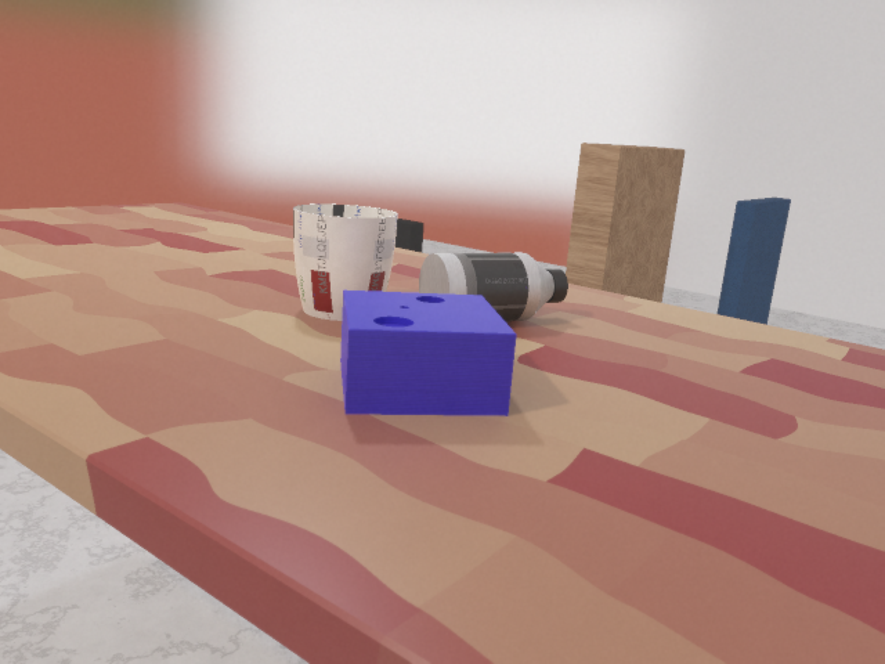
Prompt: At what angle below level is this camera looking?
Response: 15°

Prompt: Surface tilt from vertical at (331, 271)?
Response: 7°

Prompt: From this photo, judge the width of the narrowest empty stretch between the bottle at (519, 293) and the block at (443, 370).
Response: 7.7 centimetres

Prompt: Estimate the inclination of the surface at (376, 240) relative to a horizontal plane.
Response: 88°

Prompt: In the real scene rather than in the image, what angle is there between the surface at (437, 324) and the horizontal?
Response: 0°

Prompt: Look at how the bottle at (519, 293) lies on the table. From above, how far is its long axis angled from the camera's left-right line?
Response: 26°

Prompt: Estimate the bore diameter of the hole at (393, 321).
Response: 2.3 centimetres

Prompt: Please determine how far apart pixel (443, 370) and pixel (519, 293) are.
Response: 21.2 centimetres

